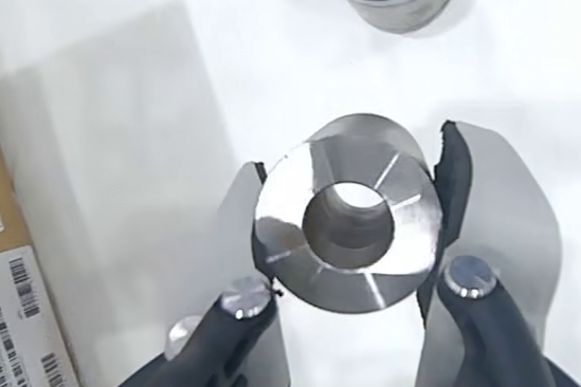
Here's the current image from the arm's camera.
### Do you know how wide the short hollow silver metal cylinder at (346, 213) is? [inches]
1.4 inches.

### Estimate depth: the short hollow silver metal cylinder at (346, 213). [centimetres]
10.5 centimetres.

